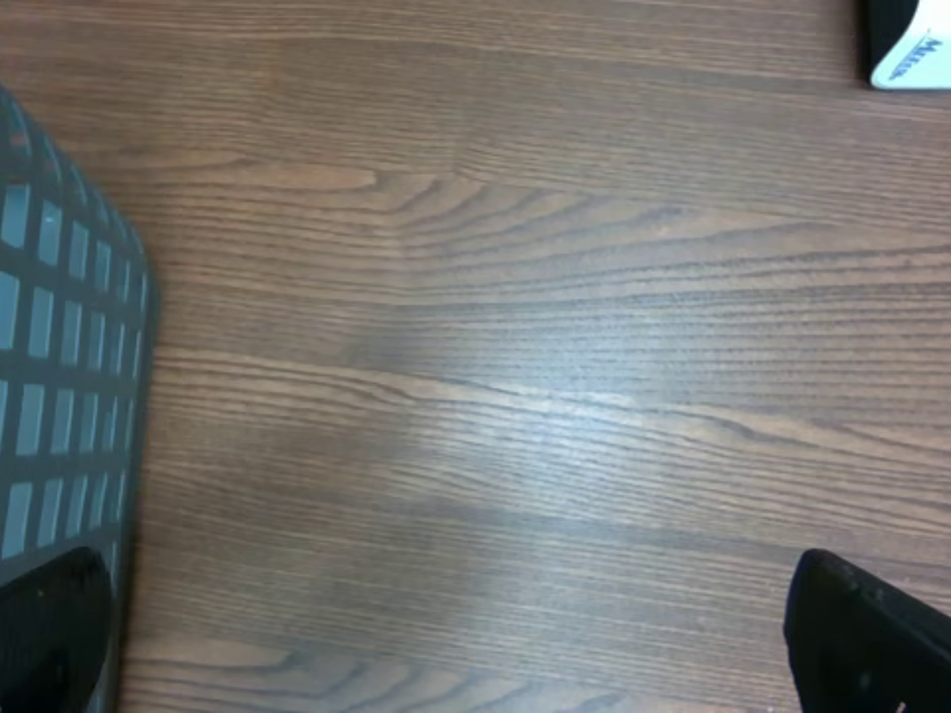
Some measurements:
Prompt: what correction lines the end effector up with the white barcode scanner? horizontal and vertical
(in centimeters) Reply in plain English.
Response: Go 28.2 centimeters to the right and 7.4 centimeters up.

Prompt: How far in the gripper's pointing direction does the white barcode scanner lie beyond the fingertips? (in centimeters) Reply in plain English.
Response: The white barcode scanner is 32.4 centimeters ahead.

